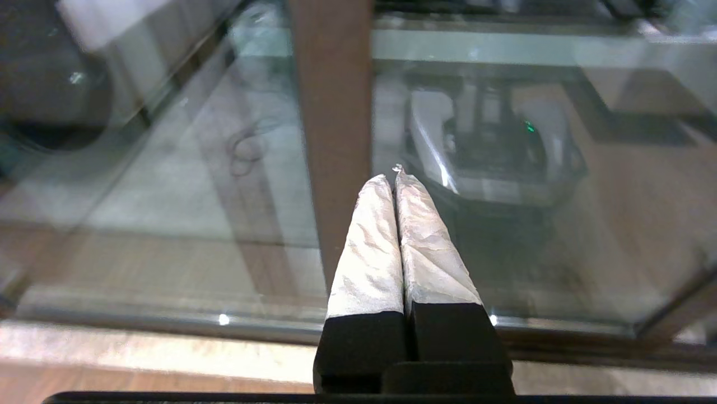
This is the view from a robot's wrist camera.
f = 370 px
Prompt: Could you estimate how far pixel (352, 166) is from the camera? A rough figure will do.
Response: 267 mm

